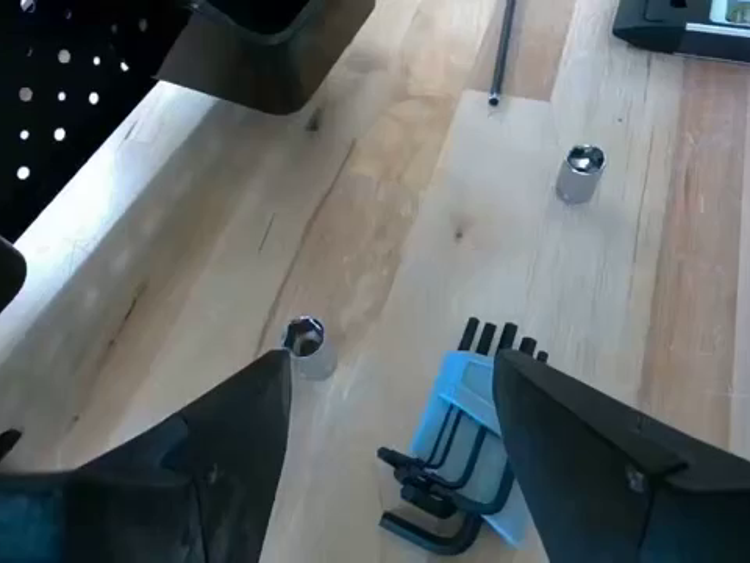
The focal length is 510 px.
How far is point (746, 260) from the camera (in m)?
0.203
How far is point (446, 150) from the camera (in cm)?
25.0
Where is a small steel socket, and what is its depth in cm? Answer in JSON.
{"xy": [585, 163], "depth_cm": 21.1}
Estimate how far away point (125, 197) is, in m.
0.266
